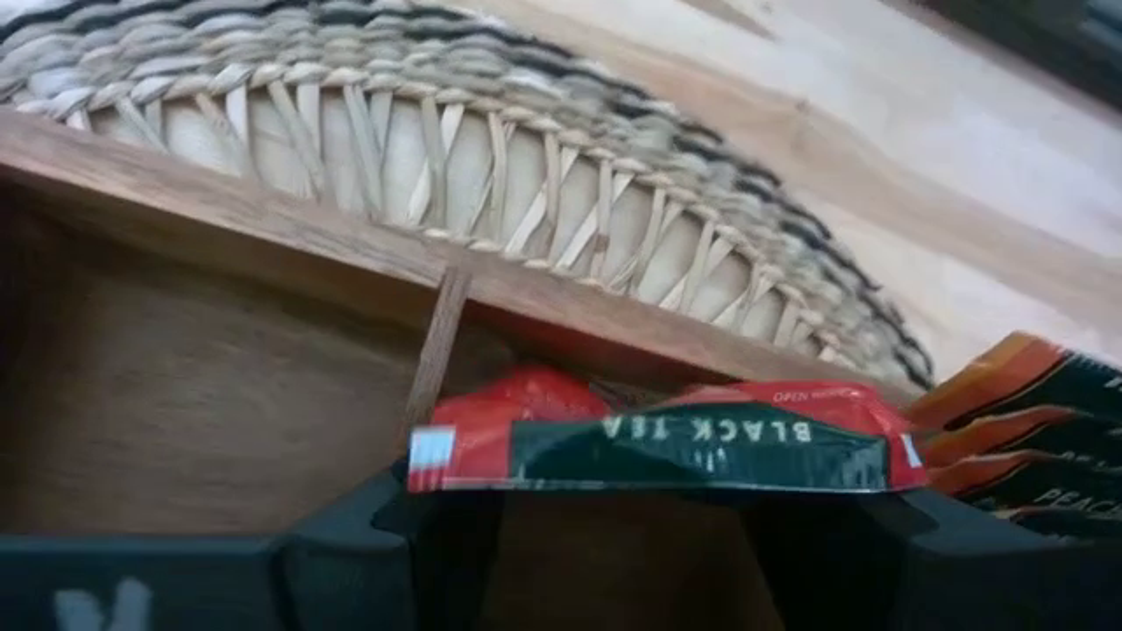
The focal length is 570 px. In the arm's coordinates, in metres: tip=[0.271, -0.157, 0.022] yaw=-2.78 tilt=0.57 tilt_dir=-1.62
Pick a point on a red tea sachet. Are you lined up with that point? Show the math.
Red tea sachet: pixel (658, 461)
Going straight down, the gripper lands at: (569, 414)
Error right in the image ≈ -0.011 m (as if seen from straight overhead; perspective puts the point's pixel right of the landing spot)
Error up in the image ≈ -0.004 m
Image right, in the arm's axes = (cos(yaw), sin(yaw)) = (cos(-2.78), sin(-2.78)) = (-0.935, -0.354)
Image up, in the arm's axes = (-sin(yaw), cos(yaw)) = (0.354, -0.935)
Move = error right × image right + error up × image up = -0.011 × (-0.935, -0.354) + (-0.004) × (0.354, -0.935) = (0.009, 0.008) m
Goal = tip + move = (0.271, -0.157) + (0.009, 0.008) = (0.280, -0.149) m
Distance to move = √(0.009² + 0.008²) = 0.012 m
Lined up (within 0.02 m)? 0.012 < 0.02, so yes
